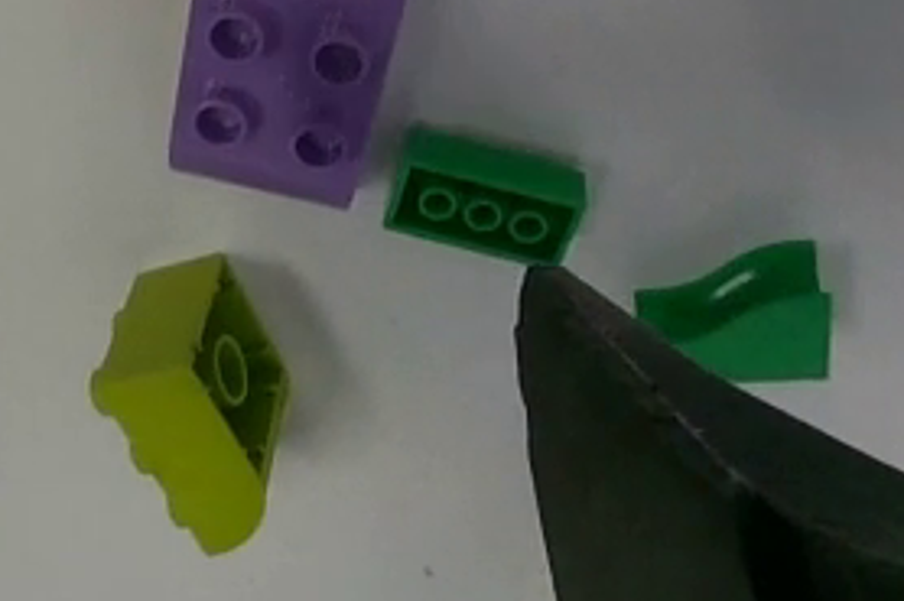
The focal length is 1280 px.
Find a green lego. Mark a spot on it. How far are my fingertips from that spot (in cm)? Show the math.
Where the fingertips would meet: at (247, 289), depth ≈ 14.9 cm
Green lego: at (190, 381), depth ≈ 22.2 cm
Ahead = object depth - fingertip depth = 22.2 - 14.9 = 7.3 cm
Right of the fingertips ≈ -1.3 cm
Down from the fingertips ≈ 2.5 cm
Straight-line distance = √(ahead² + right² + down²) = √(7.3² + (-1.3)² + 2.5²) = 7.8 cm
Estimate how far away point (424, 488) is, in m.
0.273
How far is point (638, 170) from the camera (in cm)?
22.0
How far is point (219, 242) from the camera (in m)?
0.242
